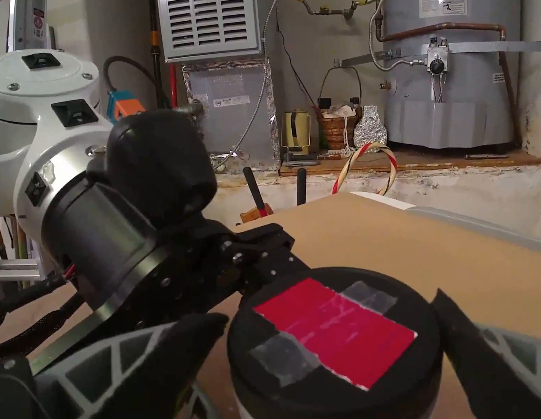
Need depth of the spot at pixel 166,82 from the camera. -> 168.0 centimeters.
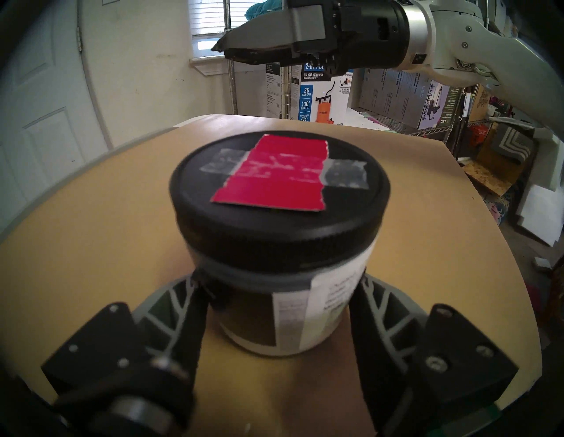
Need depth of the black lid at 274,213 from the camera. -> 5.2 centimeters.
